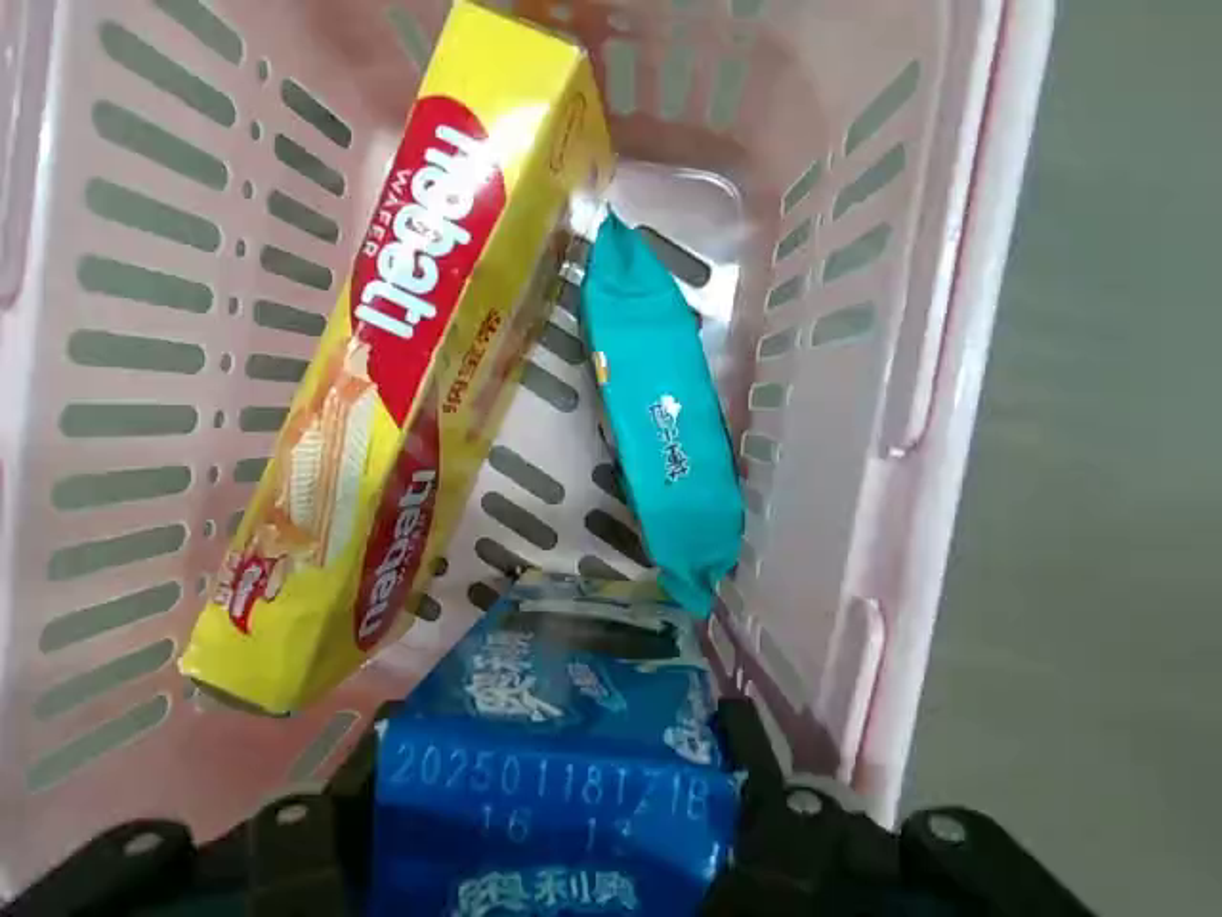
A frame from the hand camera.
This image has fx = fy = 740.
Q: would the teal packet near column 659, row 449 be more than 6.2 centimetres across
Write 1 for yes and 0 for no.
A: 0
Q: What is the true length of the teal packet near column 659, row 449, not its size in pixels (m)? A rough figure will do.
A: 0.13
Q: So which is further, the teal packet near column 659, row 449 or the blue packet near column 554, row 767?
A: teal packet
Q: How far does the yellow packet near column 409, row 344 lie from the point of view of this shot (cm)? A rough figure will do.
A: 19
